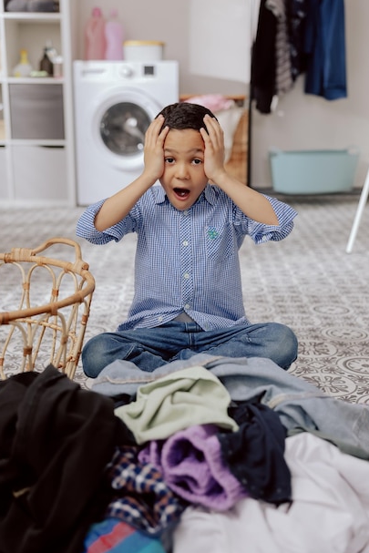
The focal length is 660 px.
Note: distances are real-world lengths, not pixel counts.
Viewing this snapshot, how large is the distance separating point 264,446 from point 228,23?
3781 millimetres

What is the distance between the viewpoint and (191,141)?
1172 mm

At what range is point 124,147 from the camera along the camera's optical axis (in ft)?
12.7

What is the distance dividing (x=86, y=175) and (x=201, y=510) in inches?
129

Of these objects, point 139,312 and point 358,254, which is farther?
point 358,254

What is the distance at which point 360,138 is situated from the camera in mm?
4353

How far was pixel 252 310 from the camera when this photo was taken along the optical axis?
197 cm

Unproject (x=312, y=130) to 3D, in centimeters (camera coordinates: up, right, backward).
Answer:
(95, 83, -433)

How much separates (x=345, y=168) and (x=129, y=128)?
4.30 feet

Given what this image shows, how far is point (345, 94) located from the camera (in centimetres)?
404

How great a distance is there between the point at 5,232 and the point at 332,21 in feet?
7.45

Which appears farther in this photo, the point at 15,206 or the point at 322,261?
the point at 15,206

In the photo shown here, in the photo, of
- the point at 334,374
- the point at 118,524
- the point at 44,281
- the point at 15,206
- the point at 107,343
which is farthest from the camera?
the point at 15,206

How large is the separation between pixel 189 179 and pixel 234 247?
18 centimetres

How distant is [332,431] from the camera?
0.95m

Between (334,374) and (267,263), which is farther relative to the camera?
(267,263)

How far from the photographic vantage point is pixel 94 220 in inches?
47.9

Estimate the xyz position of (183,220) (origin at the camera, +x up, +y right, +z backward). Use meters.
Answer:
(0.11, 0.00, -1.26)

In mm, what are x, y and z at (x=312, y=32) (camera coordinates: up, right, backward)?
(1455, 760, -3960)

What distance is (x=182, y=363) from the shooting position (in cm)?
101

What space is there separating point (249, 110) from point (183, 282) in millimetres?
2804

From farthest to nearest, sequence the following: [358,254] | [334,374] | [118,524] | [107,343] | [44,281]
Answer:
[358,254]
[44,281]
[334,374]
[107,343]
[118,524]

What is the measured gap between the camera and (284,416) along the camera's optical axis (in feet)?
3.12
